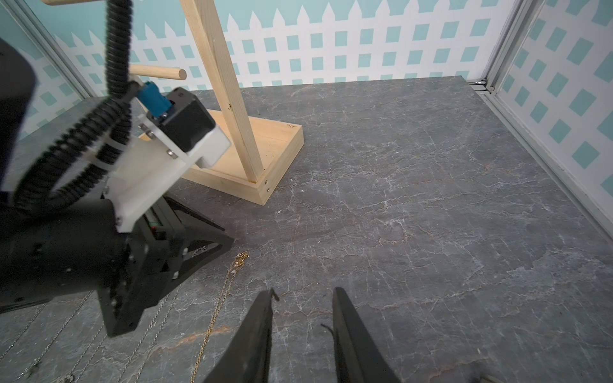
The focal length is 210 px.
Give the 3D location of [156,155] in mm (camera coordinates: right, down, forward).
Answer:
(-107, -21, 158)

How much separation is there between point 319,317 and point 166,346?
0.157m

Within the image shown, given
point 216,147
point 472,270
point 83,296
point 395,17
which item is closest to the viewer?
point 216,147

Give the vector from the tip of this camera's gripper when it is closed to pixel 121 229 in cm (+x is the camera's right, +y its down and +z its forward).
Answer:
(-12.0, -2.3, 4.6)

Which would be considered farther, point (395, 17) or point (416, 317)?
point (395, 17)

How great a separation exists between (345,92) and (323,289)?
0.450m

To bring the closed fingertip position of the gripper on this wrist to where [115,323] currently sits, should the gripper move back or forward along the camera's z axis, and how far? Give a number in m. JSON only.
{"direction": "forward", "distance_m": 0.042}

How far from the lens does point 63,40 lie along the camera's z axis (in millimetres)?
635

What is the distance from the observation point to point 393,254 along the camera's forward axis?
25.5 centimetres

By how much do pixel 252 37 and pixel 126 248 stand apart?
57.9 centimetres

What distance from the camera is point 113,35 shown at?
0.107m

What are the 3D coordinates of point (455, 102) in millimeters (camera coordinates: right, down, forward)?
(330, -165, 458)

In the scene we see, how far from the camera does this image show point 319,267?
0.254 metres

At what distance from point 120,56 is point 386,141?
0.378 m

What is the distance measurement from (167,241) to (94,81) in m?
0.899

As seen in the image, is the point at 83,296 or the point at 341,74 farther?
the point at 341,74

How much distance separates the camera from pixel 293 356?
0.201 meters

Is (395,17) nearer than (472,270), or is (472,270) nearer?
(472,270)

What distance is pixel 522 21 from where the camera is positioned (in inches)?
17.38

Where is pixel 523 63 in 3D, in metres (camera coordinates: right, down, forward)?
(0.462, -0.236, 0.444)

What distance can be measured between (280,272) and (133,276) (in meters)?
0.150

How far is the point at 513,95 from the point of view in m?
0.470

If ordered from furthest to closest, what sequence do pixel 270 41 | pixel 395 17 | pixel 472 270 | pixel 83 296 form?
pixel 270 41
pixel 395 17
pixel 83 296
pixel 472 270

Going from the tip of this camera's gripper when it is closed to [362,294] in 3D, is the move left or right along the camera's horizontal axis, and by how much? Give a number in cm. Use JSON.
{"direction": "right", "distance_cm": 6.5}

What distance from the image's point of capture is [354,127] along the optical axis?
1.427ft

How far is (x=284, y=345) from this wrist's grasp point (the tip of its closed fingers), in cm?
14.7

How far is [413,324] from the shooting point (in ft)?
0.683
